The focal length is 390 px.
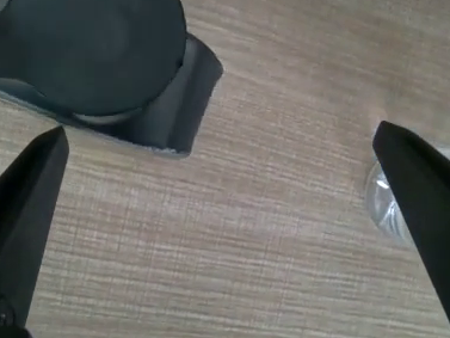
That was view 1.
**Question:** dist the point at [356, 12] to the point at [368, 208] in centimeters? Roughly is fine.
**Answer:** 12

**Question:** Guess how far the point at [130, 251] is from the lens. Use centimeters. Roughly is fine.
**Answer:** 20

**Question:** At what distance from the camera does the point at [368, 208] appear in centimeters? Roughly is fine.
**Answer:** 24

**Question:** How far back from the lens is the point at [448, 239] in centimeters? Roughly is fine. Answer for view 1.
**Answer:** 9

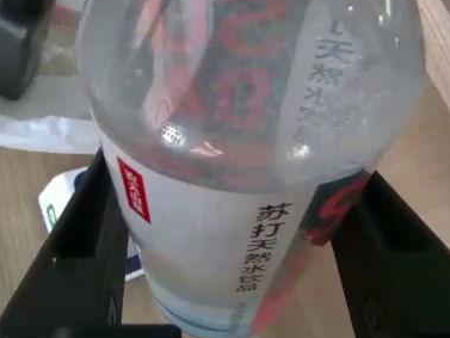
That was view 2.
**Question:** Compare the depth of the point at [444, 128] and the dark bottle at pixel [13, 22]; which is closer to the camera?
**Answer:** dark bottle at pixel [13, 22]

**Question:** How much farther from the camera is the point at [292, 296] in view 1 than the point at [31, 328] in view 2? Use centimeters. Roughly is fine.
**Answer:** 17

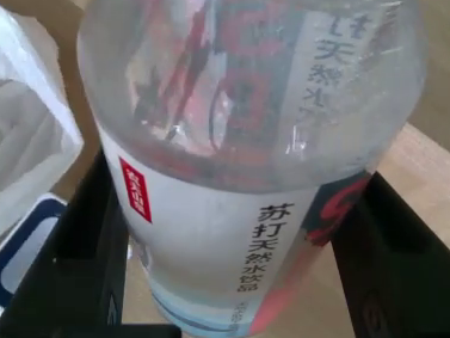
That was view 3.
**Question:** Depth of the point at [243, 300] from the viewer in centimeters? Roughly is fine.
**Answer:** 10

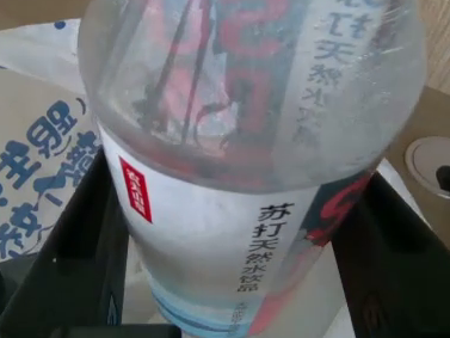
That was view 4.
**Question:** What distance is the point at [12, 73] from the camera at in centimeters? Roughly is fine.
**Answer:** 21

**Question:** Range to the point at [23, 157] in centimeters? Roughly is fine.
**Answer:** 22

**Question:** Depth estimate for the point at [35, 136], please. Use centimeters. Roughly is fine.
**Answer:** 23

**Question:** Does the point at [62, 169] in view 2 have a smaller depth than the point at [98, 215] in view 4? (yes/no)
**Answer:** No.

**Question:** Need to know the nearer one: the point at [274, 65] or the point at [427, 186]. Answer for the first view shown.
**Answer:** point at [427, 186]

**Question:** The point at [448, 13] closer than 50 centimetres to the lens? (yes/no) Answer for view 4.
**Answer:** Yes.

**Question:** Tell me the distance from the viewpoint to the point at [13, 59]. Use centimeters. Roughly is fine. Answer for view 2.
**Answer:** 29

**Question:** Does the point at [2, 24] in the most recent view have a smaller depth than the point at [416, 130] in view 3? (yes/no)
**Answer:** No.

